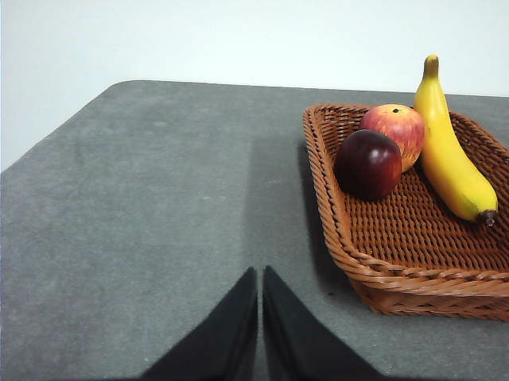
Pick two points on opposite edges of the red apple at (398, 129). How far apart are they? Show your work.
Actual size ~ 6.6 cm
Edge pixels: (377, 106), (420, 153)
Size in pixels = sqrt((420 - 377)**2 + (153 - 106)**2) = 64 px
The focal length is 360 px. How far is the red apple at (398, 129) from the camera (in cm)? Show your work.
Distance from the camera = focal length * actual size / size in pixels = 360 * 6.6 / 64 = 37.1 cm
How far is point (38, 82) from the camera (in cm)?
68.5
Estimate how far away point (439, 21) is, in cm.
63.1
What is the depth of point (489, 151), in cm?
36.3
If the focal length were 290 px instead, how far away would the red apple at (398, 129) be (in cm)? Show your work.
Distance from the camera = focal length * actual size / size in pixels = 290 * 6.6 / 64 = 29.9 cm
